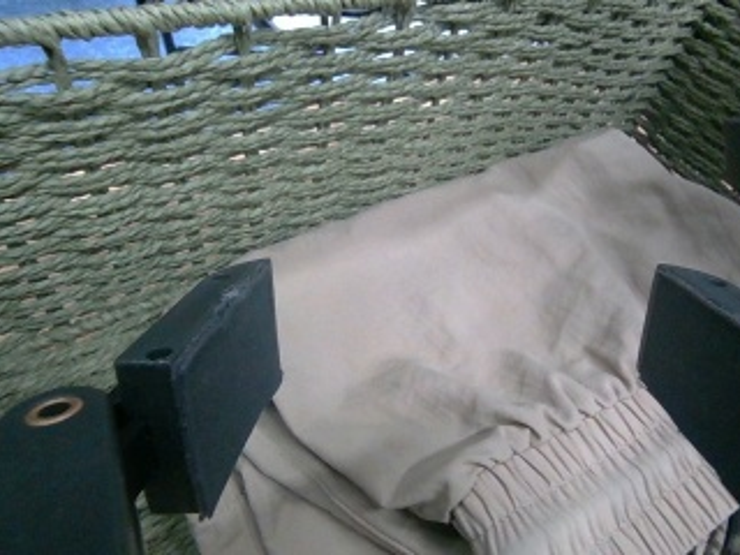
Query: In this photo, does the spot at column 671, row 357 lie less than 20 cm from the point the shot was taken from?
Result: yes
Query: Which one's further back, the spot at column 253, row 496 or the spot at column 426, row 116?
Result: spot at column 426, row 116
Query: Between the spot at column 52, row 86 and the spot at column 343, row 58, what's closest to the camera?
Result: spot at column 52, row 86
Query: Report the depth value at the spot at column 193, row 82. (Unit: cm) No need to be exact. Digits only.
Result: 15
Query: Is the gap between the camera and the spot at column 588, row 445 smaller than 13 cm?
Result: no
Query: how far the spot at column 253, row 496 from the spot at column 343, row 58
(Unit: cm) No need to be exact. Digits only.
Result: 15
